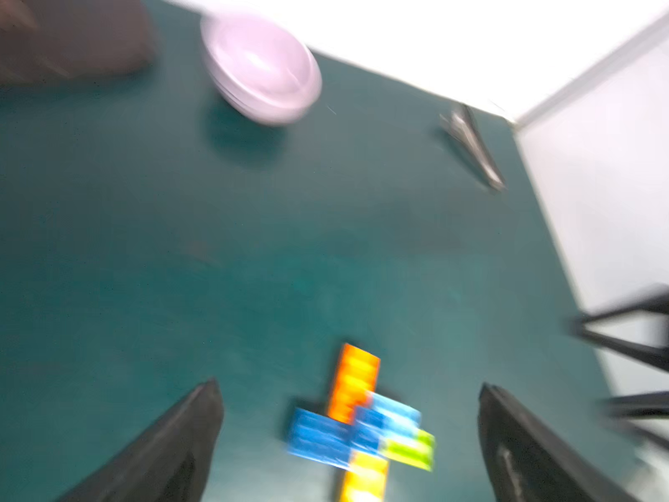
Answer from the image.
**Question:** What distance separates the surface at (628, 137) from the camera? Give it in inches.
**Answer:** It's roughly 22.0 in from the lens.

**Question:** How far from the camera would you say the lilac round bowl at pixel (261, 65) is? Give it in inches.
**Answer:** The camera is 13.9 in from the lilac round bowl at pixel (261, 65).

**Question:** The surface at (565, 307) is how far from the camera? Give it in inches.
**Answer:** Maybe 21.0 in.

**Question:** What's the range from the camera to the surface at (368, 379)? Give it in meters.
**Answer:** That's 0.291 m.

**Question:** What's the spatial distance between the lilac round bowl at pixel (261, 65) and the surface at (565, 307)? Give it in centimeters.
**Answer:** It's about 66.6 cm.

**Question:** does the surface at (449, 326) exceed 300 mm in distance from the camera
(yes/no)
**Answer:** yes

